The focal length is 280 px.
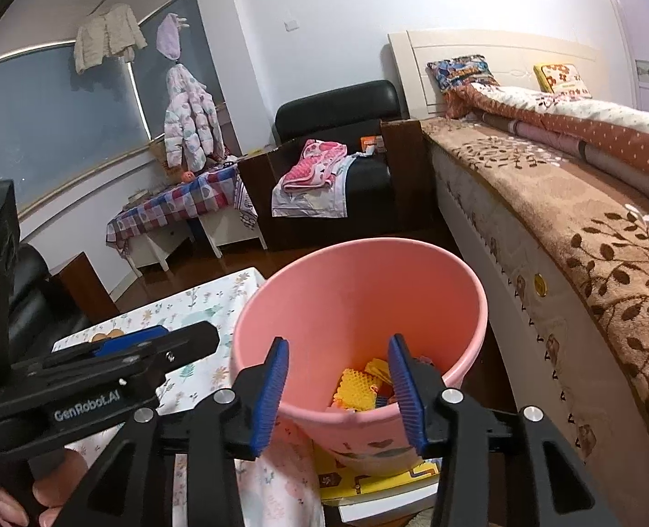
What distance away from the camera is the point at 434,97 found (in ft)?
4.72

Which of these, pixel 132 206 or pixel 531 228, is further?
pixel 132 206

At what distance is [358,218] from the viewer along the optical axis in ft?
4.41

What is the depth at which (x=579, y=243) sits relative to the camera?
0.791ft

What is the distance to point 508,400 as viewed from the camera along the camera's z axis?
1.615ft

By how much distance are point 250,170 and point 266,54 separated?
105.3 cm

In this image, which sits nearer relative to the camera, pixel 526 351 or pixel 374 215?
pixel 526 351

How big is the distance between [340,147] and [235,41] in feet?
3.85

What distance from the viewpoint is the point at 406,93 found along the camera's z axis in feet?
4.83

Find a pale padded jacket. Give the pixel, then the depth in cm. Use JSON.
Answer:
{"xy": [189, 119], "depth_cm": 150.0}

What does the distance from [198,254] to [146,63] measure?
1.90m

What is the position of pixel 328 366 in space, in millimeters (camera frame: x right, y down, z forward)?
(5, 141, 371)

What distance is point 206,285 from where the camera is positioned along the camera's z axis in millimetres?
396

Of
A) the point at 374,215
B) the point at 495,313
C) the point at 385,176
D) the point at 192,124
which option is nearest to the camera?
the point at 495,313

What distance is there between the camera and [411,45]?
1301mm

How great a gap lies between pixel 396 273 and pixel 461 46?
1804 mm

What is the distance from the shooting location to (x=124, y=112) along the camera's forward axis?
1771mm

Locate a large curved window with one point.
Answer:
(56,119)

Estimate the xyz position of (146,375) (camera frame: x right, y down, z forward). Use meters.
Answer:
(-0.066, 0.041, 0.084)
